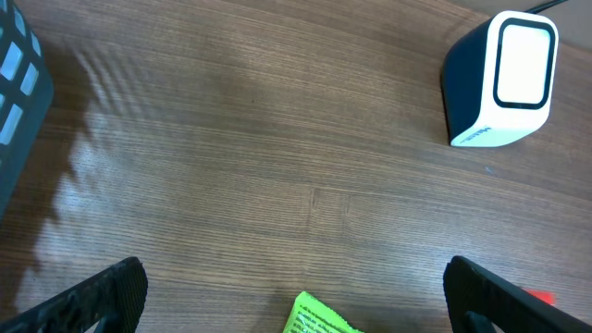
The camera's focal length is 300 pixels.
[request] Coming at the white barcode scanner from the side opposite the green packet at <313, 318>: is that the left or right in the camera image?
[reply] Right.
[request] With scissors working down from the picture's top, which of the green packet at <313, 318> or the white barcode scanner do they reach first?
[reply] The white barcode scanner.
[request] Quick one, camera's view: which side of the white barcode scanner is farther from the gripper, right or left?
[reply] Right.
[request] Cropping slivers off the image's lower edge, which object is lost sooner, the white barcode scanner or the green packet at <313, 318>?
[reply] The green packet.
